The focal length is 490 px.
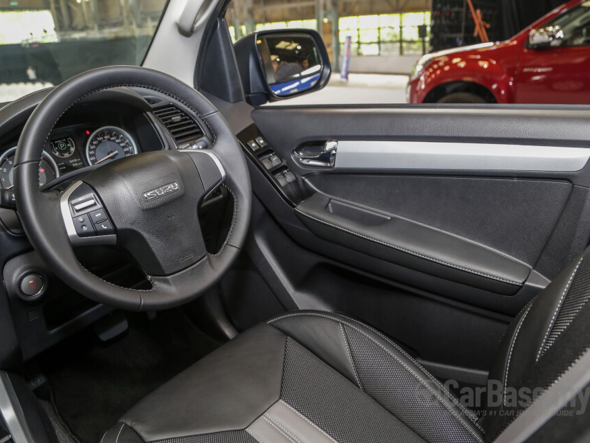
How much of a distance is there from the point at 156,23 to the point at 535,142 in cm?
112

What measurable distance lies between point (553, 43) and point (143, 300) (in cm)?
283

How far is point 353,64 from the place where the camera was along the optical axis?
25.7 ft

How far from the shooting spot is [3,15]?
1.32m

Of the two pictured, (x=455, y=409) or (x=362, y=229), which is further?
(x=362, y=229)

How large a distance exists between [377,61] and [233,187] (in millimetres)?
7896

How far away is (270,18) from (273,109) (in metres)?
2.49

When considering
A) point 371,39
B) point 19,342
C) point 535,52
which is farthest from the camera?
point 371,39

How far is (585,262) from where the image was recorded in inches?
22.7

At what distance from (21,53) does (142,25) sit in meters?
0.36

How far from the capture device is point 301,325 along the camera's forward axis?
1.09m

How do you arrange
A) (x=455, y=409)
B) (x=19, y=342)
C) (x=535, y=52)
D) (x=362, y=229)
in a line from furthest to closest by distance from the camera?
(x=535, y=52) > (x=362, y=229) > (x=19, y=342) > (x=455, y=409)

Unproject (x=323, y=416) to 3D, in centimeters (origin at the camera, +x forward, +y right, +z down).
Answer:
(88, 5, 35)

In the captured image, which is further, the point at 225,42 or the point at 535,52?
the point at 535,52

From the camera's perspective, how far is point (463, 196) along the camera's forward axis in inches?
49.5

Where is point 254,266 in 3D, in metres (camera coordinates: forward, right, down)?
(1.58, -0.13, 0.15)

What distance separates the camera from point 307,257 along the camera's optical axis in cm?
152

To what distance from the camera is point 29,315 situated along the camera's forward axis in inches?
42.6

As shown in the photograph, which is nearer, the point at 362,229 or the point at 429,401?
the point at 429,401

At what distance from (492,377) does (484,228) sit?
1.83ft

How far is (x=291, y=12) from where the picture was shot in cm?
583

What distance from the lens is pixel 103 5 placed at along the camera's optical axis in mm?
1623

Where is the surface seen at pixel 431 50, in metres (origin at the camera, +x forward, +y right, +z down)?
(5.73, 1.63, -2.03)
